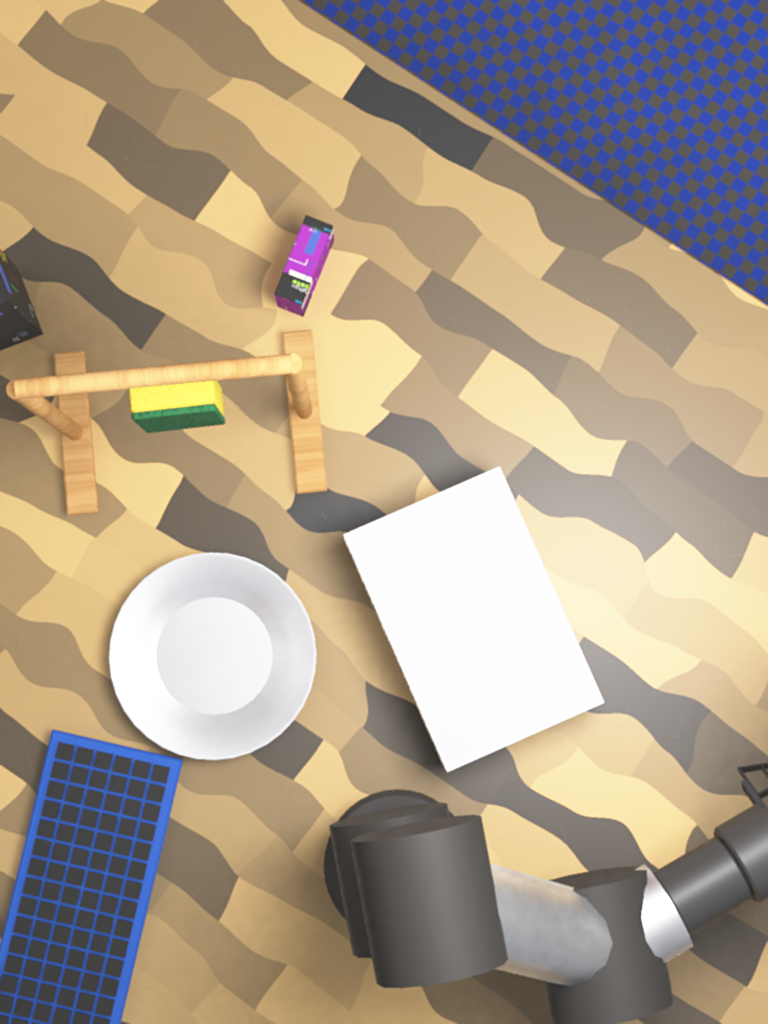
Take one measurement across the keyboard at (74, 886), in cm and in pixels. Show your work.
Physical span ≈ 13.0 cm
Endpoints: (17, 873), (148, 904)
Span in the image = √((148 - 17)² + (904 - 873)²) = 135 px
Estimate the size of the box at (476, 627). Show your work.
Physical span ≈ 24.2 cm
Endpoints: (421, 501), (525, 737)
Span in the image = √((525 - 421)² + (737 - 501)²) = 258 px
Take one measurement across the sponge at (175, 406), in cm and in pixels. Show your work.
Physical span ≈ 7.7 cm
Endpoints: (132, 411), (222, 402)
Span in the image = √((222 - 132)² + (411 - 402)²) = 90 px
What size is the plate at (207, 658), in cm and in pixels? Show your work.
Physical span ≈ 19.9 cm
Endpoints: (120, 702), (304, 610)
Span in the image = √((304 - 120)² + (702 - 610)²) = 206 px
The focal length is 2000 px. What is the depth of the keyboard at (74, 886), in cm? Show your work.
Distance from the camera = focal length · physical span / span in the image = 2000 · 13.0 / 135 = 192.6 cm
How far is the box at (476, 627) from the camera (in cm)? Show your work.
Distance from the camera = focal length · physical span / span in the image = 2000 · 24.2 / 258 = 187.6 cm
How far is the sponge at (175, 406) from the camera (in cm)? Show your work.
Distance from the camera = focal length · physical span / span in the image = 2000 · 7.7 / 90 = 171.1 cm
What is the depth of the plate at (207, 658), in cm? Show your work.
Distance from the camera = focal length · physical span / span in the image = 2000 · 19.9 / 206 = 193.2 cm
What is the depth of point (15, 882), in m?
1.930
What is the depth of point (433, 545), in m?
1.882
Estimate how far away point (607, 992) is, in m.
1.723
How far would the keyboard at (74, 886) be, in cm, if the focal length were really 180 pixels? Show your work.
Distance from the camera = focal length · physical span / span in the image = 180 · 13.0 / 135 = 17.3 cm
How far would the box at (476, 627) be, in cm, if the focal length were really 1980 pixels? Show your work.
Distance from the camera = focal length · physical span / span in the image = 1980 · 24.2 / 258 = 185.7 cm
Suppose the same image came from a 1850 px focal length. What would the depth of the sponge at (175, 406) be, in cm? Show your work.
Distance from the camera = focal length · physical span / span in the image = 1850 · 7.7 / 90 = 158.3 cm
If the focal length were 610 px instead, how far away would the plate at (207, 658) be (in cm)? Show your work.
Distance from the camera = focal length · physical span / span in the image = 610 · 19.9 / 206 = 58.9 cm
